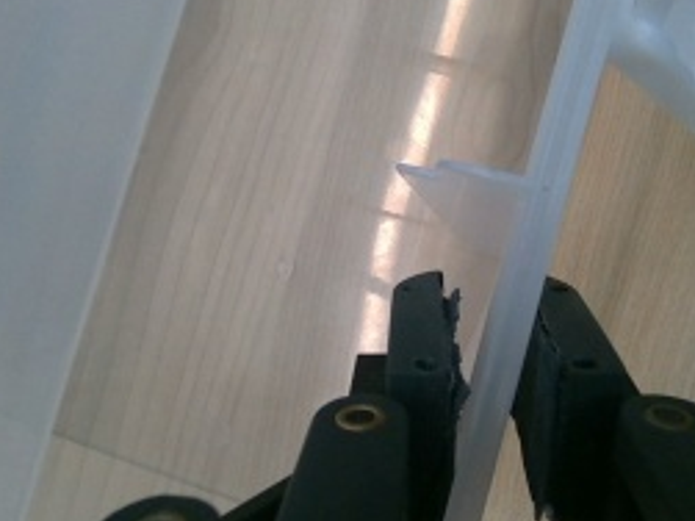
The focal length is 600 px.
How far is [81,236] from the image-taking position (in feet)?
0.684

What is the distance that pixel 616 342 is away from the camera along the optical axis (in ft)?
0.515

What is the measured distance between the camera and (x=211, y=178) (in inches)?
7.71

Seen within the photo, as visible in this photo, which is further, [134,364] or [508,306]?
[134,364]

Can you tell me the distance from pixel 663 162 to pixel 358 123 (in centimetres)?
8.9

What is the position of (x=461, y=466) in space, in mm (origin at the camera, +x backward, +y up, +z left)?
(-80, -28, -16)

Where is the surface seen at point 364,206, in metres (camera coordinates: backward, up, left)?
(-0.182, 0.016, -0.006)

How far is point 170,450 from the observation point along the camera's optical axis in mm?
189

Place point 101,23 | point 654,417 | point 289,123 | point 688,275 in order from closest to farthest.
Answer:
point 654,417
point 688,275
point 289,123
point 101,23

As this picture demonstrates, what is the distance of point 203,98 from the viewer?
20.0 centimetres

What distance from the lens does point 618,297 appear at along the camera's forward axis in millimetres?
158

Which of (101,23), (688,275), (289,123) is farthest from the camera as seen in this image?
(101,23)

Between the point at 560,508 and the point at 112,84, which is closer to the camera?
the point at 560,508

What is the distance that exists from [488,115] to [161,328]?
0.393ft

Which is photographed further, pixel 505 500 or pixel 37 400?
pixel 37 400

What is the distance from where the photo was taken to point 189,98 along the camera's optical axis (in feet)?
0.661

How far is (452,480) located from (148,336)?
0.139m

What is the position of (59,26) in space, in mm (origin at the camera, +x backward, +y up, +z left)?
(-212, 77, 94)

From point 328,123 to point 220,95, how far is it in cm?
3.7

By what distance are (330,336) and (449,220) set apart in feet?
0.161

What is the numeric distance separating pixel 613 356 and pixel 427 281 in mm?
43

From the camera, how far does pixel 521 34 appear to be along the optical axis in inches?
6.87

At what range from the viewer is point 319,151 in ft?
0.615
